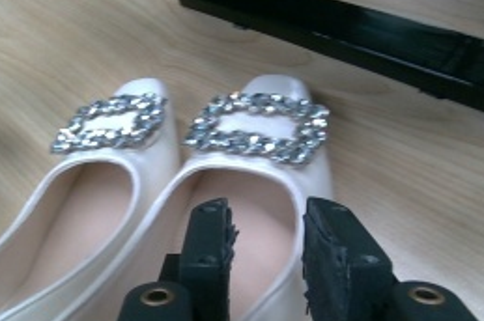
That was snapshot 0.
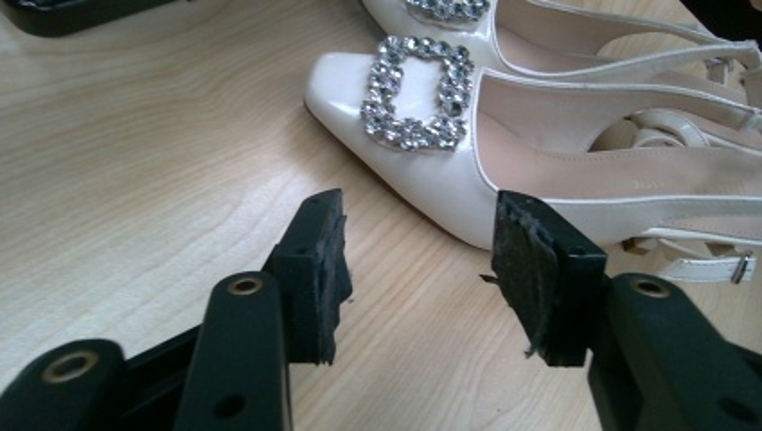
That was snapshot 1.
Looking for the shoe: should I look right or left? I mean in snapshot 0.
Left.
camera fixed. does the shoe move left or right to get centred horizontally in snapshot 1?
Left.
